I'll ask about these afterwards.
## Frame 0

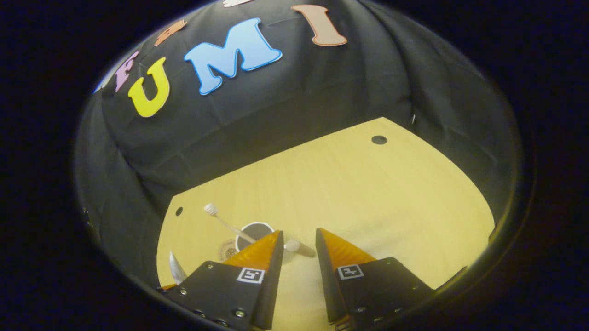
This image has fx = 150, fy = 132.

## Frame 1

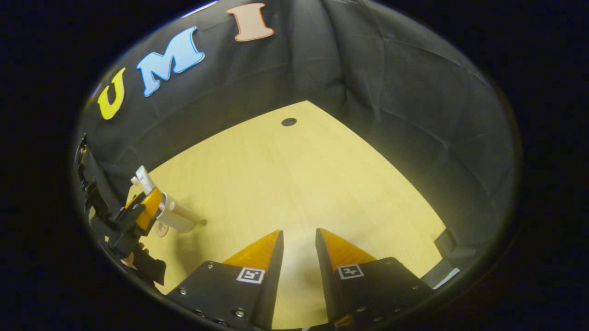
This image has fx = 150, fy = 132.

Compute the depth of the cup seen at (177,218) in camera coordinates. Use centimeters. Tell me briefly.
26.3 cm or so.
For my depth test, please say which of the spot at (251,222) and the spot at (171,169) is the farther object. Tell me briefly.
The spot at (171,169), it's more distant.
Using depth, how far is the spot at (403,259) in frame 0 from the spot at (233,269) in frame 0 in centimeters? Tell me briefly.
Roughly 29.1 cm in a straight line.
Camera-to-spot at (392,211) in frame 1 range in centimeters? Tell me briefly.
Its depth is about 25.0 cm.
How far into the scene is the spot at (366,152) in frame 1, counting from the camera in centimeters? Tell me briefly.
About 35.8 cm.
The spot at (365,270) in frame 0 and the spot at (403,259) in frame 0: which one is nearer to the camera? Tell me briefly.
That's the spot at (365,270) in frame 0.
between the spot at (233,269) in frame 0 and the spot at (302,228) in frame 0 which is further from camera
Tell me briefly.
The spot at (302,228) in frame 0 lies farther out.
